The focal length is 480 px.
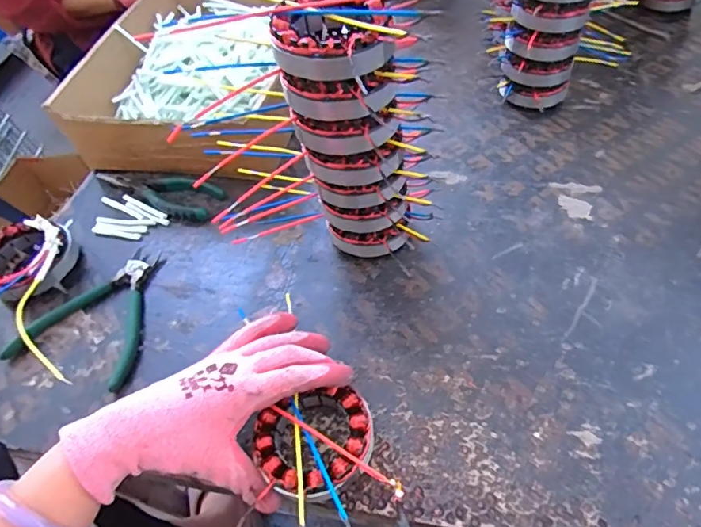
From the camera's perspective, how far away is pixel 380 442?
37.1 cm

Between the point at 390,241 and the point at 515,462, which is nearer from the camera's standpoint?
the point at 515,462

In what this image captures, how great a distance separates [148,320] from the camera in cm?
46.9

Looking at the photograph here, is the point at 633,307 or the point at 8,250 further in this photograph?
the point at 8,250

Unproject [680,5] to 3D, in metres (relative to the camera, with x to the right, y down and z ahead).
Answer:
(0.518, -0.406, 0.696)

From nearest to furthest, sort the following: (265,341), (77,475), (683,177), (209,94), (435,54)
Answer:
(77,475)
(265,341)
(683,177)
(209,94)
(435,54)

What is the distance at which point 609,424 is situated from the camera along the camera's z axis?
0.352 metres

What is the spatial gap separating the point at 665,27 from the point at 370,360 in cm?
69.2

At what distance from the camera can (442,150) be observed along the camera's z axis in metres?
0.583

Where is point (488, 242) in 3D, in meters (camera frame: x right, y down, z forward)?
(0.144, -0.022, 0.480)

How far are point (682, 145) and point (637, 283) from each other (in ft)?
0.753

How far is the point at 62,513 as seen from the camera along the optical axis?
0.301 meters

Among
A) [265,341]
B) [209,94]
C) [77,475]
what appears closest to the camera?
[77,475]

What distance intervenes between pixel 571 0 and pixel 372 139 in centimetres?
32.7

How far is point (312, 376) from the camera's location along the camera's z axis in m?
0.351

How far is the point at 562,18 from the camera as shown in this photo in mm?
512

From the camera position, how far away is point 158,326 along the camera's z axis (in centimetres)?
46.5

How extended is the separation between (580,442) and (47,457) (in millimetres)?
361

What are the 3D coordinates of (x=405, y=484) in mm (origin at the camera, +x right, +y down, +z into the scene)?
(42, 163, 349)

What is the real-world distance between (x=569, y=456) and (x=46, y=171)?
121.2 centimetres

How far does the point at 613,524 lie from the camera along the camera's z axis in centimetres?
31.2

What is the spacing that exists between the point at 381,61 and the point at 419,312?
221 millimetres

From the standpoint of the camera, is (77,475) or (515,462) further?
(515,462)
